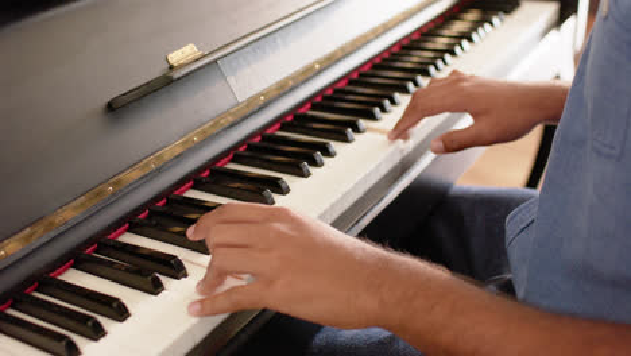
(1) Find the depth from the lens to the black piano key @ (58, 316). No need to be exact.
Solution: I'd say 85 cm.
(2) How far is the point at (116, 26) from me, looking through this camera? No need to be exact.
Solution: 101 cm.
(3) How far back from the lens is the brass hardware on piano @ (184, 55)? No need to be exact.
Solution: Roughly 106 cm.
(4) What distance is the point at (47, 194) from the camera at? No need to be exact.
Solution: 91 cm or so.
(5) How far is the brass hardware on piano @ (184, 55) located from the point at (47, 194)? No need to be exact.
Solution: Somewhere around 24 cm.
